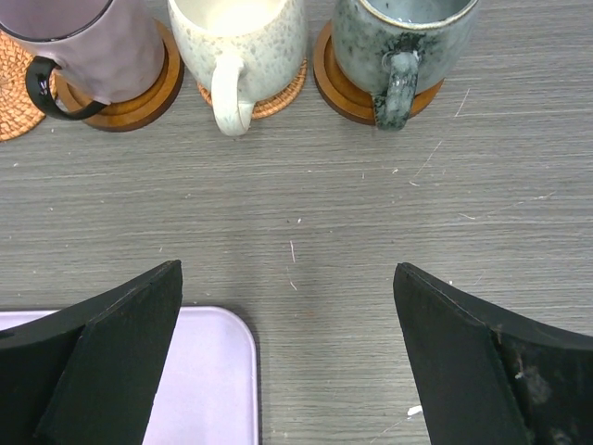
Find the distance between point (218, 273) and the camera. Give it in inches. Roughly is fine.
11 in

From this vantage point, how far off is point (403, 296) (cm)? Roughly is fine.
14 cm

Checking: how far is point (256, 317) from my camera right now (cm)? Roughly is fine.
28 cm

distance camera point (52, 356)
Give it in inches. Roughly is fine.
3 in

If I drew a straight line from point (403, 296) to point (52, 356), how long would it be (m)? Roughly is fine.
0.11 m

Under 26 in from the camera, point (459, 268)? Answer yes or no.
yes

